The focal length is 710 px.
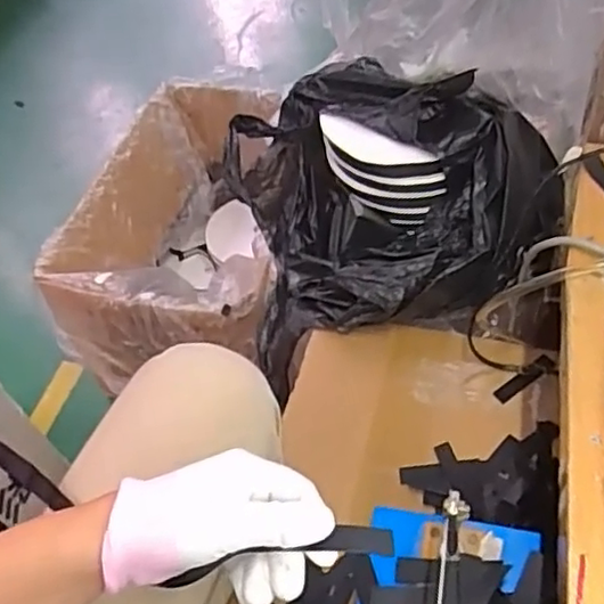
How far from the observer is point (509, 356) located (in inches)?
27.63

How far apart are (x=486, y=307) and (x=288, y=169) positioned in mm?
427

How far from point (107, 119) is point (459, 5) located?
1422 mm

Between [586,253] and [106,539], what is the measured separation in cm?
36.0

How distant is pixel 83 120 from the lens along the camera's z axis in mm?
1874

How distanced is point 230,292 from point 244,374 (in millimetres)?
410

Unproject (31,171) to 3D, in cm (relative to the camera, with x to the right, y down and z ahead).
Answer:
(-67.2, -32.7, 182.3)

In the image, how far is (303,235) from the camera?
0.817 metres

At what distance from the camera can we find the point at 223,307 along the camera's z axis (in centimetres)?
97.6

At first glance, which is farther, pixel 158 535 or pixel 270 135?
pixel 270 135

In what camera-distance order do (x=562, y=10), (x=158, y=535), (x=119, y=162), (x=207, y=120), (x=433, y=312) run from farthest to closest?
(x=207, y=120)
(x=119, y=162)
(x=433, y=312)
(x=562, y=10)
(x=158, y=535)

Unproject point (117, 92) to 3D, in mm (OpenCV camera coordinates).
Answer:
(-480, -549, 1894)

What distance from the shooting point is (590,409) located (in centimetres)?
43.1

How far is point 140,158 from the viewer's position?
1.249 metres

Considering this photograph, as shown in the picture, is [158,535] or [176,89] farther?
[176,89]

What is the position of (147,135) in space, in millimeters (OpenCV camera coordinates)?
(-276, -301, 1297)

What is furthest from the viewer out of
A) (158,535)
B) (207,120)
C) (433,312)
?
(207,120)

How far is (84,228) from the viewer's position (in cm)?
112.9

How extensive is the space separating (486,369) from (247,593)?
0.380 metres

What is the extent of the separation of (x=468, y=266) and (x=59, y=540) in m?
0.451

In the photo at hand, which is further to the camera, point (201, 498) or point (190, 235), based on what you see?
point (190, 235)

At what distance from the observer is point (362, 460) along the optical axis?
26.02 inches

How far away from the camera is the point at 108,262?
114.8 centimetres
